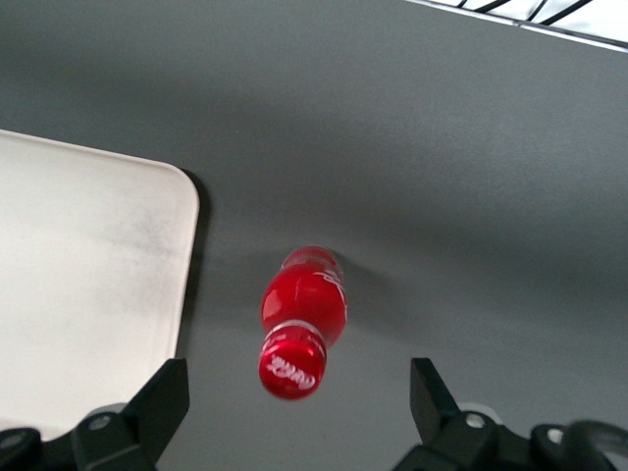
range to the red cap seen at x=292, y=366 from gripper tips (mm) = 6
